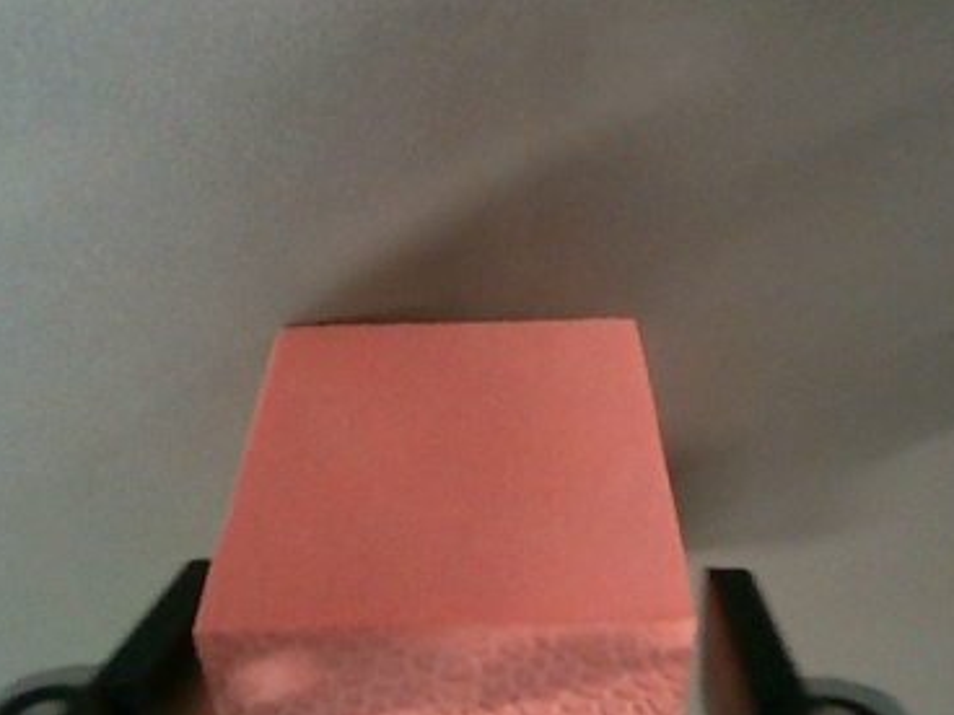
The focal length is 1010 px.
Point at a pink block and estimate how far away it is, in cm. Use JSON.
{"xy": [447, 630], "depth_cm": 11.3}
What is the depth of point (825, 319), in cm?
16.6
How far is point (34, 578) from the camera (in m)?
0.195
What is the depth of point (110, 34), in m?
0.137
